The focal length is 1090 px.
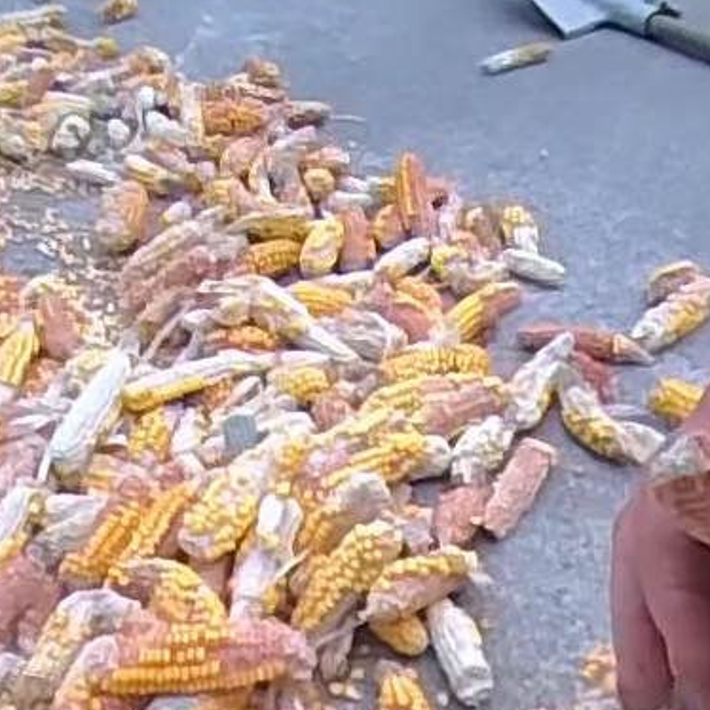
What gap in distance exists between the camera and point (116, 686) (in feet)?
2.048

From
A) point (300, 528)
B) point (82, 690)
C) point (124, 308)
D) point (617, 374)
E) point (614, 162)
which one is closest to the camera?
point (82, 690)

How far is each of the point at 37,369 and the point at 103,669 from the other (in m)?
0.435

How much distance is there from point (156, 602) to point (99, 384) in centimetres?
27.9

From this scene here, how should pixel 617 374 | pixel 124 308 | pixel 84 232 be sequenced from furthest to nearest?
1. pixel 84 232
2. pixel 124 308
3. pixel 617 374

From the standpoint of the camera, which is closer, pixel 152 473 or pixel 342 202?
pixel 152 473

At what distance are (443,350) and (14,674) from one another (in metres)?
0.444

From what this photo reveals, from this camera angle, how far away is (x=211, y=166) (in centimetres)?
125.9

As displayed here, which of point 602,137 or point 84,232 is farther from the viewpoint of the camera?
point 602,137

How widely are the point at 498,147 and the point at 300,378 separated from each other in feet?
1.922

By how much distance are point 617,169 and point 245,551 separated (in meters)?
0.804

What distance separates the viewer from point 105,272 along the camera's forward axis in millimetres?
1158

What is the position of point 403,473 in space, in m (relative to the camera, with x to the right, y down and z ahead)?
(0.035, 0.087, 0.808)

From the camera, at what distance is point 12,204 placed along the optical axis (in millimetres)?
1326

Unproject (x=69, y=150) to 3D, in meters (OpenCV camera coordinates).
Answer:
(-0.377, -0.269, 1.420)

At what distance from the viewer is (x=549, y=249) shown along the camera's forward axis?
1.145 m

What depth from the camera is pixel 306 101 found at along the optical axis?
4.919 feet

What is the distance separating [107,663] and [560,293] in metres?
0.619

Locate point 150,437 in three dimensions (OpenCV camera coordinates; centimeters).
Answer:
(-16.5, 6.7, 87.8)

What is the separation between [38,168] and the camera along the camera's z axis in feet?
4.549

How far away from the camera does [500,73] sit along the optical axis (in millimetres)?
1659

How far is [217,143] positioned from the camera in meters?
1.351
